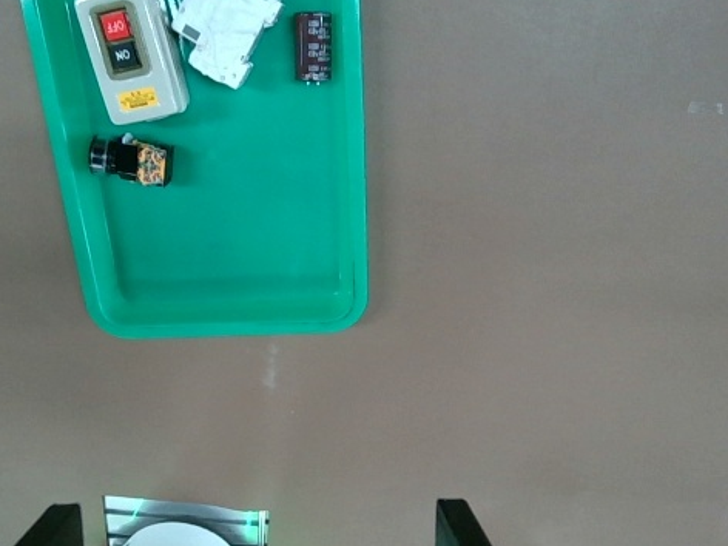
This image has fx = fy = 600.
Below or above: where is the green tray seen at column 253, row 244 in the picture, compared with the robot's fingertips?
above
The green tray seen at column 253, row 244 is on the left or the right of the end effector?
left
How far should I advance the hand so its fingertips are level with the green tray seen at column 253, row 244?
401 mm
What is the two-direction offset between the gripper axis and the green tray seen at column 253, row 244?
left 35 mm, up 66 mm
